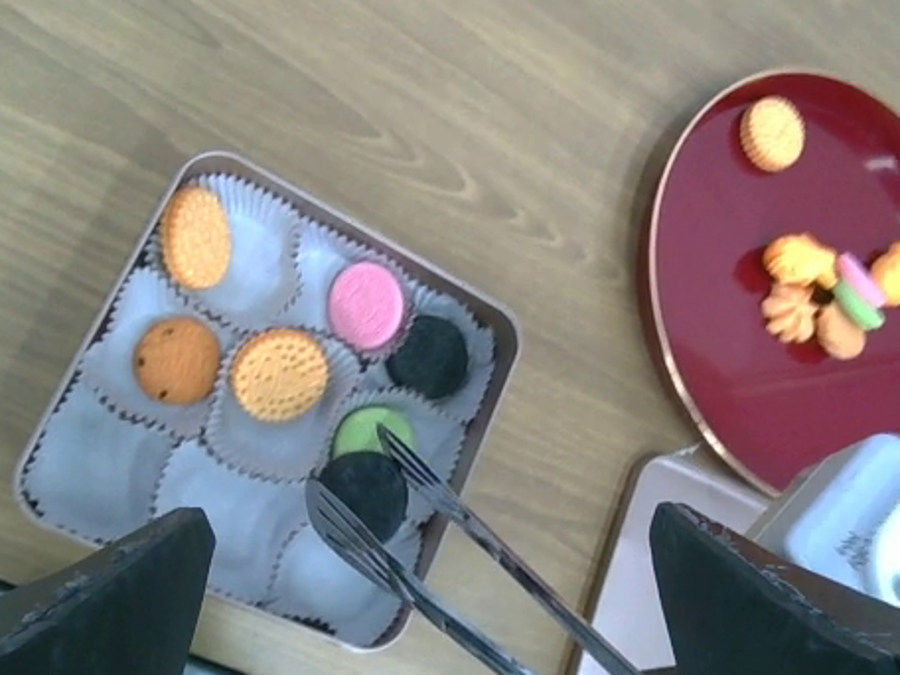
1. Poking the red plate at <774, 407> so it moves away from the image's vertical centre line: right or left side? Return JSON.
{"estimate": "left"}
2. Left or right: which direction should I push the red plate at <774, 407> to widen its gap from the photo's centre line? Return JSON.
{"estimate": "right"}
